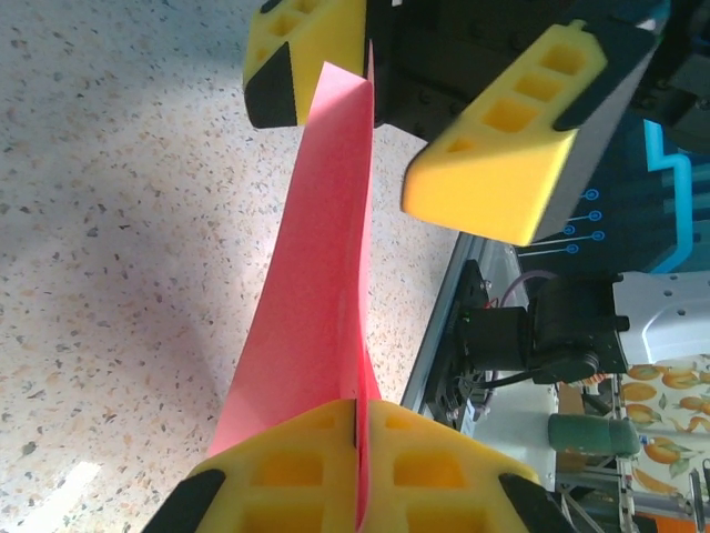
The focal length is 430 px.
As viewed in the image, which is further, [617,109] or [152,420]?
[152,420]

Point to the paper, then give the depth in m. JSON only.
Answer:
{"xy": [316, 279], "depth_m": 0.114}

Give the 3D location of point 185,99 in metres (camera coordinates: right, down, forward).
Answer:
(-0.076, -0.075, 0.193)

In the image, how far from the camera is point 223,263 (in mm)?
201

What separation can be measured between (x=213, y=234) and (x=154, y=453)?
0.306 ft

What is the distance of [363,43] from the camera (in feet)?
0.520

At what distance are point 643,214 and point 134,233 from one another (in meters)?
0.663

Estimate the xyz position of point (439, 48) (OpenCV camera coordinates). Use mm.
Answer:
(33, -83, 165)

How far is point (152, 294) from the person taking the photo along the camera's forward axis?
17.0cm

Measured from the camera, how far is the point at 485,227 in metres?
0.113

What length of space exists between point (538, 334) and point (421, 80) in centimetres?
27.4

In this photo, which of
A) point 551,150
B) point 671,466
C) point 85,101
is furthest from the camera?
point 671,466

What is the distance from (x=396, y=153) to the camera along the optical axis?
1.227 feet

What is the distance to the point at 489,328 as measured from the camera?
16.19 inches

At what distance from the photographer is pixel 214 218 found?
200mm

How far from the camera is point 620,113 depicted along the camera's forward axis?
0.115 meters

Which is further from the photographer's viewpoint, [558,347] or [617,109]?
[558,347]

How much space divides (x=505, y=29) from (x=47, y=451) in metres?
0.202
